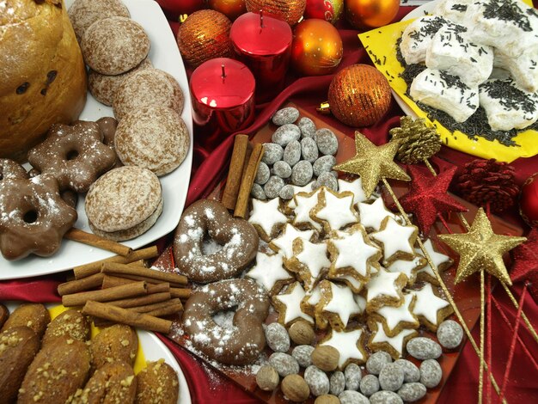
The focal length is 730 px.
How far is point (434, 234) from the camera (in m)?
0.640
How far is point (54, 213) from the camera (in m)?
0.612
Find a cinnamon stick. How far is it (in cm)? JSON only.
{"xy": [126, 316], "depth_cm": 59.0}
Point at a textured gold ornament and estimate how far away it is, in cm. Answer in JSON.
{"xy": [481, 249], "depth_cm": 59.3}
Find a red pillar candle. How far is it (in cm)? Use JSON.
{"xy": [263, 50], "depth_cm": 68.1}
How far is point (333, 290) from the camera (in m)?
0.591
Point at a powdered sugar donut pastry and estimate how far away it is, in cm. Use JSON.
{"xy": [243, 321], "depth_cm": 59.0}
